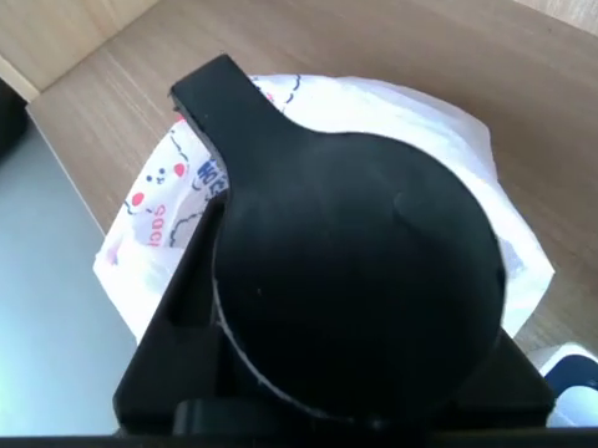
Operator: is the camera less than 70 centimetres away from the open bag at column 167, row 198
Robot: Yes.
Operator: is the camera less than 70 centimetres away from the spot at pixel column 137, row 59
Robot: Yes.
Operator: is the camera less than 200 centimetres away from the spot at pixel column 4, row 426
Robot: Yes.
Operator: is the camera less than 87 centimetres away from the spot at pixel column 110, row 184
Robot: Yes.
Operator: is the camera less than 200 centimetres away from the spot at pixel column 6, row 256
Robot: Yes.
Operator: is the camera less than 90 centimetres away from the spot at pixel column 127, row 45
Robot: Yes.
